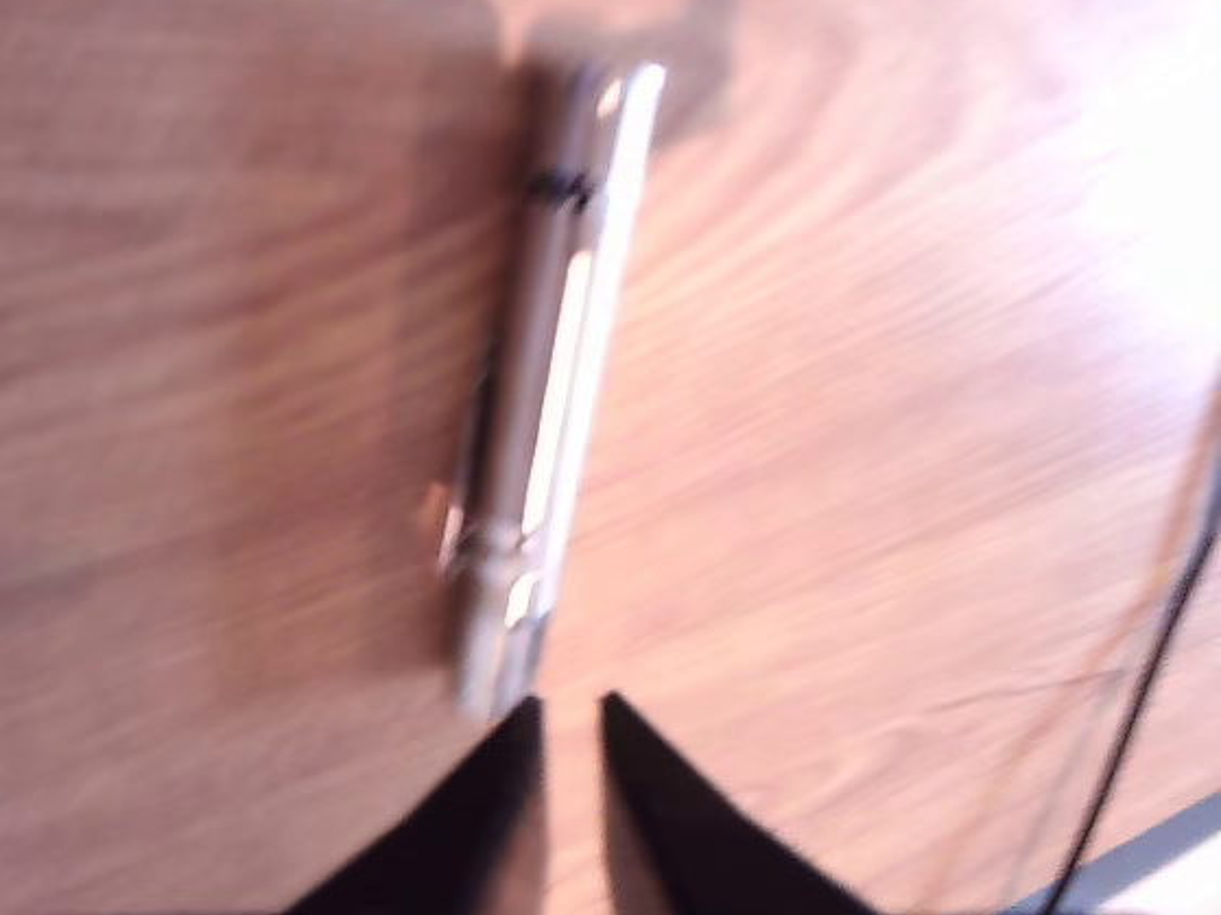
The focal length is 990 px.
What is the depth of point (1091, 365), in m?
0.229
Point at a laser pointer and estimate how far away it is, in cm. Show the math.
Pixel: (544, 387)
Edges: (466, 716), (607, 65)
Span in the image = sqrt((607 - 466)**2 + (716 - 65)**2) = 666 px
Actual span ~ 11.8 cm
Distance = focal length * actual span / span in the image = 990 * 11.8 / 666 = 17.5 cm
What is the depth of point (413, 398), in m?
0.161
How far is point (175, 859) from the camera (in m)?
0.185
